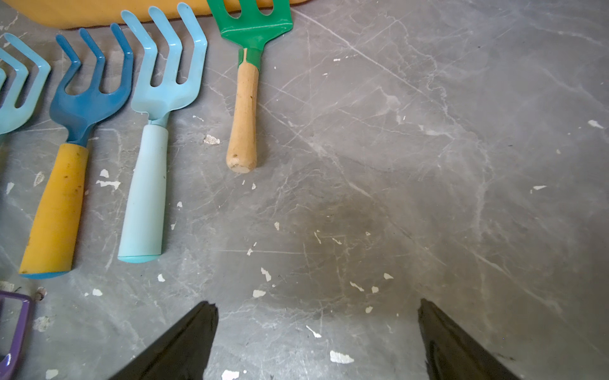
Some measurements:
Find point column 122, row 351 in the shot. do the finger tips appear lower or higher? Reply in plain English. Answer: In the shot, the finger tips appear higher than point column 122, row 351.
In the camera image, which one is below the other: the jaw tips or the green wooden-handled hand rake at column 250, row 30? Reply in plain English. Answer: In the camera image, the jaw tips are below the green wooden-handled hand rake at column 250, row 30.
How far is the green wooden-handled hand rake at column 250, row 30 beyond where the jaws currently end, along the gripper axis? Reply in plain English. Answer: Along where the gripper points, the separation between its tips and the green wooden-handled hand rake at column 250, row 30 is 7.6 inches.
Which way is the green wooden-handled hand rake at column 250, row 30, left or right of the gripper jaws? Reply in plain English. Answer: Horizontally, the green wooden-handled hand rake at column 250, row 30 is offset from the gripper to the left.
